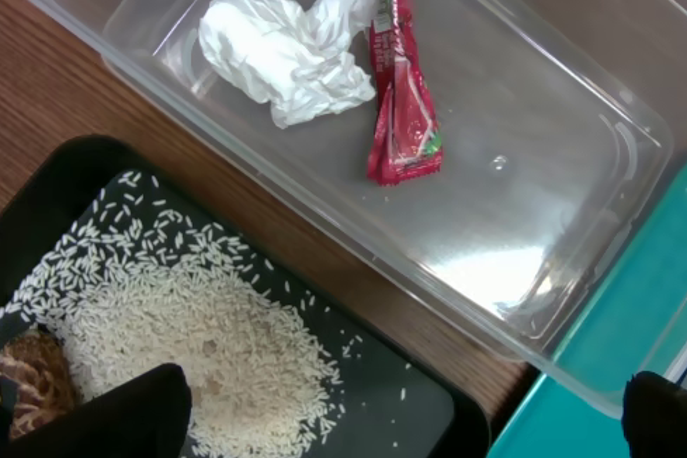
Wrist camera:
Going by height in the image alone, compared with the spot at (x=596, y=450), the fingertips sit higher.
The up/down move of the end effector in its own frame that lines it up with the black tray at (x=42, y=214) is 2.4 cm down.
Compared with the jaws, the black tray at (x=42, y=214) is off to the left.
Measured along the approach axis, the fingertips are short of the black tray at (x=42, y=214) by 14.3 cm.
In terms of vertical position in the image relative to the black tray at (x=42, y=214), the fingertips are further down.
